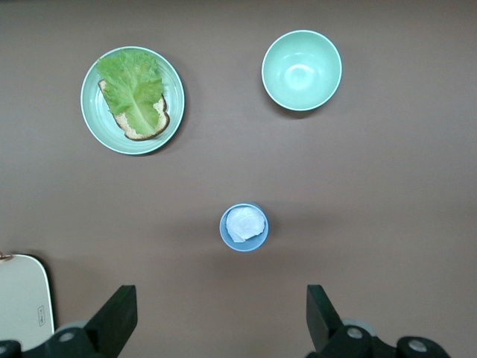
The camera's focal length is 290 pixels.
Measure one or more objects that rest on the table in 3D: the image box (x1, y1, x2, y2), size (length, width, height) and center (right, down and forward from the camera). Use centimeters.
mint green bowl: [262, 30, 342, 111]; [13.3, 13.1, 4.6]; [11.0, -19.2, 52.0] cm
light green plate: [80, 46, 185, 155]; [20.1, 19.8, 1.9]; [-20.3, -14.9, 55.8] cm

